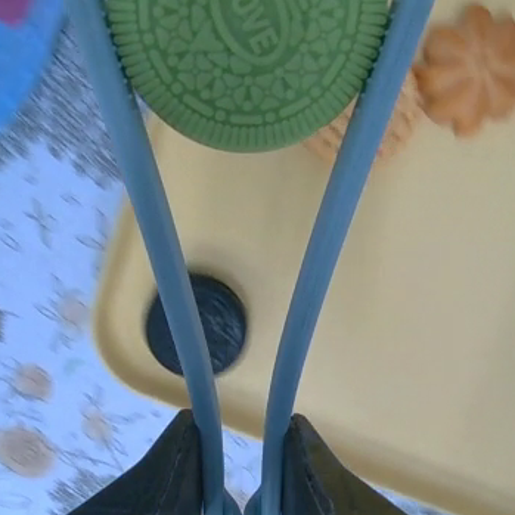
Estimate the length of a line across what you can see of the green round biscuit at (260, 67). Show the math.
Actual size ≈ 3.9 cm
Edges: (124, 67), (371, 67)
Size in the image = 371 − 124 = 247 px
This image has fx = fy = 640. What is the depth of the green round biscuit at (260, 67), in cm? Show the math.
Distance from the camera = focal length × actual size / size in the image = 640 × 3.9 / 247 = 10.1 cm
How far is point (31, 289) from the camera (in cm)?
29.7
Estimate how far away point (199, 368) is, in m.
0.130
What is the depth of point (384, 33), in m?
0.103
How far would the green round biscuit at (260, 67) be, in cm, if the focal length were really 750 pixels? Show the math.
Distance from the camera = focal length × actual size / size in the image = 750 × 3.9 / 247 = 11.8 cm
